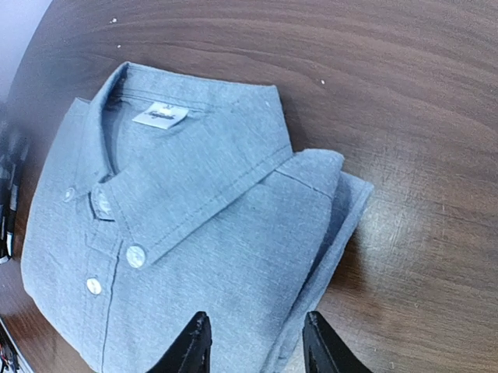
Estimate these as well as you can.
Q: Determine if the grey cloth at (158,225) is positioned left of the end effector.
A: yes
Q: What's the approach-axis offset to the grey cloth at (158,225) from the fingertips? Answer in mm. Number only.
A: 48
